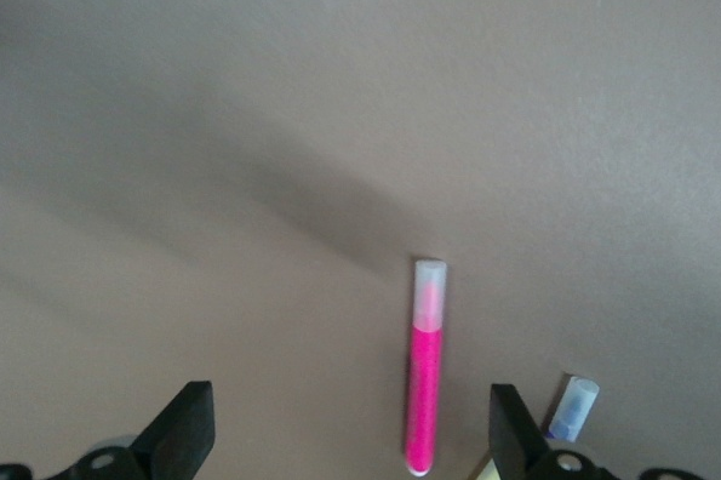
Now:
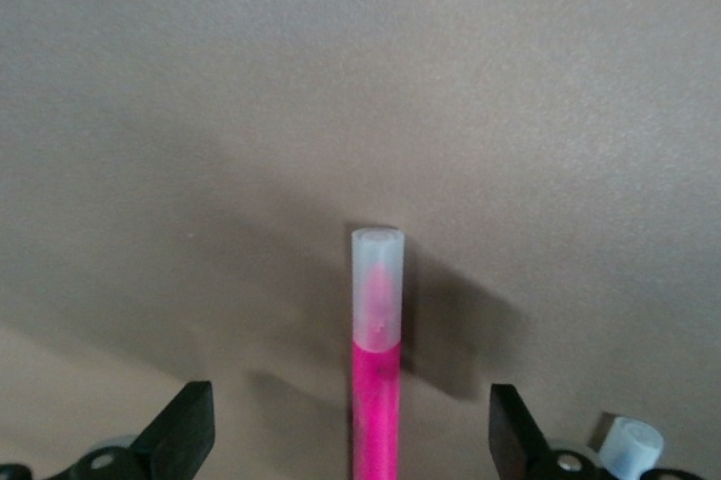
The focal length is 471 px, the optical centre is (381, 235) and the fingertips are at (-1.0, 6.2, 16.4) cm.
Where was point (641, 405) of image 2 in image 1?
[587, 368]
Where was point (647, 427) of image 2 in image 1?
[590, 382]
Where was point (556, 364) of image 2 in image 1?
[536, 342]
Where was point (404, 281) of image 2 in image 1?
[445, 293]
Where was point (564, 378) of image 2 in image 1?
[540, 351]
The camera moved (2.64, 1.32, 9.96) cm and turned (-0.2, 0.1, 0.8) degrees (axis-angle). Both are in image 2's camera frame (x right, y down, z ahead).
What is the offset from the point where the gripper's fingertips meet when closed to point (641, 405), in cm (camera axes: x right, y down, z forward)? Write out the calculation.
Same point in image 1: (587, 368)
Lens distortion: small
With the camera's turn undone = (587, 368) rotated by (0.2, -0.1, -0.8) degrees = (588, 363)
Disparity in x = 588 - 641 = -53 px
Pixels from centre = 588 - 381 = 207 px
Depth = (focal length * move right - pixels from centre * move ahead) / disparity = (471 * 2.64 - 207 * 9.96) / (-53) = (1243.44 - 2061.72) / (-53) = -818.28 / (-53) = 15.4 cm
Right of the camera: about 8.6 cm
Down from the camera: about 5.7 cm
From the fingertips = (right, down, depth) - fingertips = (8.6, 5.7, 15.4) - (-1.0, 6.2, 16.4) = (9.6, -0.5, -1.0) cm
Between the fingers? no
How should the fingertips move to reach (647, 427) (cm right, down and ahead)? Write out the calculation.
Same point in image 1: (590, 382)
Lens distortion: small
With the camera's turn undone = (590, 382) rotated by (0.2, -0.1, -0.8) degrees = (591, 377)
Disparity in x = 591 - 647 = -56 px
Pixels from centre = 591 - 381 = 210 px
Depth = (focal length * move right - pixels from centre * move ahead) / disparity = (471 * 2.64 - 210 * 9.96) / (-56) = (1243.44 - 2091.6) / (-56) = -848.16 / (-56) = 15.1 cm
Right of the camera: about 8.6 cm
Down from the camera: about 6.3 cm
From the fingertips = (right, down, depth) - fingertips = (8.6, 6.3, 15.1) - (-1.0, 6.2, 16.4) = (9.6, 0.1, -1.3) cm
Between the fingers? no
